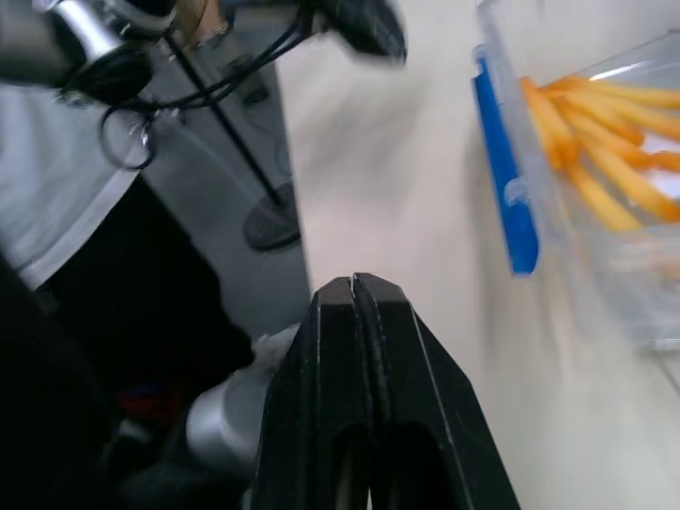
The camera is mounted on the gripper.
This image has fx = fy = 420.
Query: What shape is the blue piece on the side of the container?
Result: It's a long, narrow, roughly rectangular strip.
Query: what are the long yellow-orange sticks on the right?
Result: French fries, or imitation ones
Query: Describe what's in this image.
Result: A closed black gripper points over the edge of a pale table with a clear container of fries on it, while a person and parts of a robot arm with cables are visible to the left.
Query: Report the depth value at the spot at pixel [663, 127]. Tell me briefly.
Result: Seen from the camera, the spot at pixel [663, 127] lies at a depth of 20.7cm.
